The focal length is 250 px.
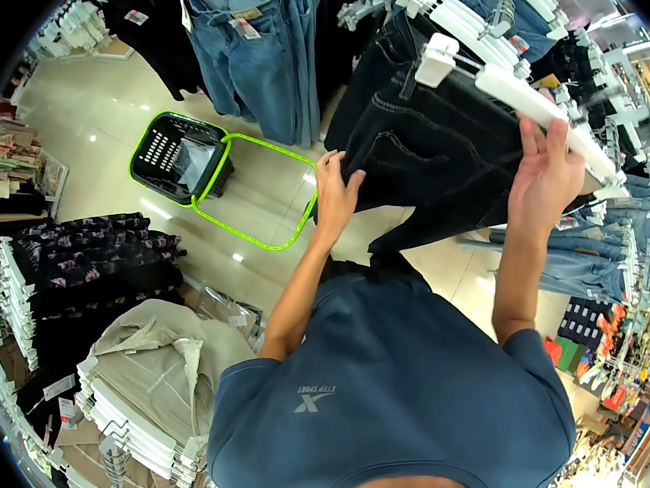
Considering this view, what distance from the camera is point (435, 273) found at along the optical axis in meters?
1.604

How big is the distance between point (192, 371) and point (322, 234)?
0.399 metres

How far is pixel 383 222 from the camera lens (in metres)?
1.315

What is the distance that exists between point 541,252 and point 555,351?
2.764m

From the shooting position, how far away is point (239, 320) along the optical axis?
133.8 centimetres

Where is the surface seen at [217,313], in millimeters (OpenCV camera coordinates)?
(-612, 381, 1271)

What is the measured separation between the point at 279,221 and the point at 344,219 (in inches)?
41.58

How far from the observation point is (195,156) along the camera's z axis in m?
1.230

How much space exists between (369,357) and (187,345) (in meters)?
0.443

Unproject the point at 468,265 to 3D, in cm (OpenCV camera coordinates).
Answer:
(105.2, 14.3, 161.6)

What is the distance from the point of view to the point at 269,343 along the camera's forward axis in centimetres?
37.8

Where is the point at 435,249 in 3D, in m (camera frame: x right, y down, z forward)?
(0.693, 0.028, 1.470)

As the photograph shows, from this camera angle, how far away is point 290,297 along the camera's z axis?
0.410 m

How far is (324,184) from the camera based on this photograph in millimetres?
421

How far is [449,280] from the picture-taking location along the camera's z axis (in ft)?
5.499

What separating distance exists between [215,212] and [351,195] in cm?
115.1

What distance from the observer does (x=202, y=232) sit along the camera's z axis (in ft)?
4.676

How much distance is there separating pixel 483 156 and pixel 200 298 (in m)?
1.483
